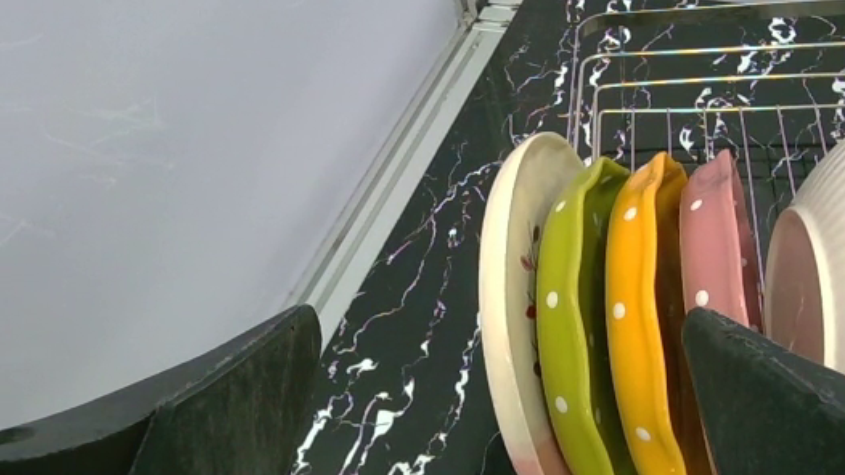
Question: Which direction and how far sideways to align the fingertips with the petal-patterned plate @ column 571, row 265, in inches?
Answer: 1.0 in right

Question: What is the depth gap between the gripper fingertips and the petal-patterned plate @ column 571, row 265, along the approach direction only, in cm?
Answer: 8.4 cm

